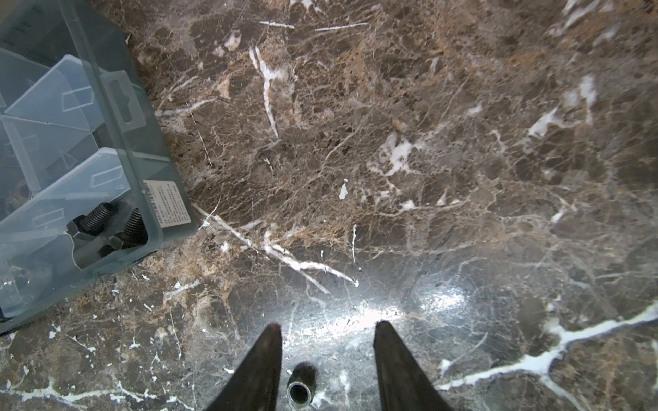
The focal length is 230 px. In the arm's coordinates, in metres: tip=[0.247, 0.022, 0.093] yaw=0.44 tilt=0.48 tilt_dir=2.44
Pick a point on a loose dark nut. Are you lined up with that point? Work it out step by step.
Loose dark nut: pixel (301, 389)
Going straight down, the gripper lands at: (352, 271)
Error right in the image: about -0.041 m
Error up in the image: about -0.091 m
Image right, in the arm's axes = (cos(yaw), sin(yaw)) = (cos(0.44), sin(0.44)) = (0.905, 0.426)
Image up, in the arm's axes = (-sin(yaw), cos(yaw)) = (-0.426, 0.905)
Move = error right * image right + error up * image up = -0.041 * (0.905, 0.426) + (-0.091) * (-0.426, 0.905) = (0.002, -0.100) m
Goal = tip + move = (0.247, 0.022) + (0.002, -0.100) = (0.249, -0.078) m
Length of the move = sqrt(0.002^2 + (-0.100)^2) = 0.100 m
Lined up (within 0.02 m)? 0.100 >= 0.02, so no
